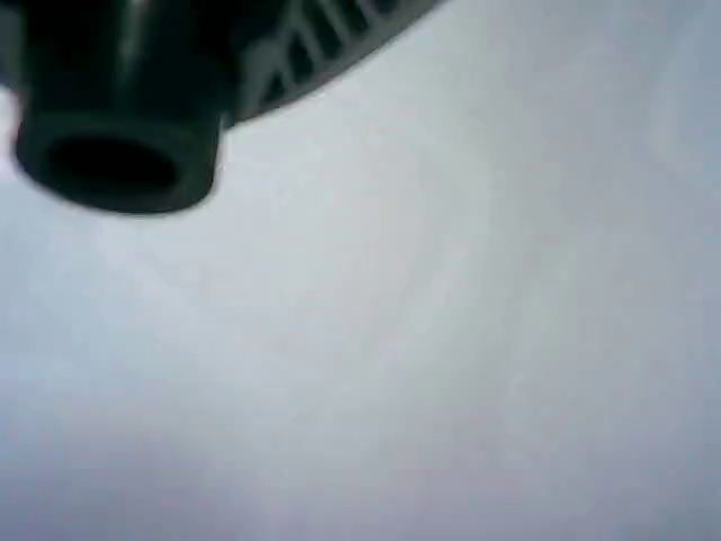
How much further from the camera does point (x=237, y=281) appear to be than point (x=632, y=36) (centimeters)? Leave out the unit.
3.5
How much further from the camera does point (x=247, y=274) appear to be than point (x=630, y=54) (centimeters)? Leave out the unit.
3.2
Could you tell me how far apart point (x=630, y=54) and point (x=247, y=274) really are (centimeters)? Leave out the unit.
15.4
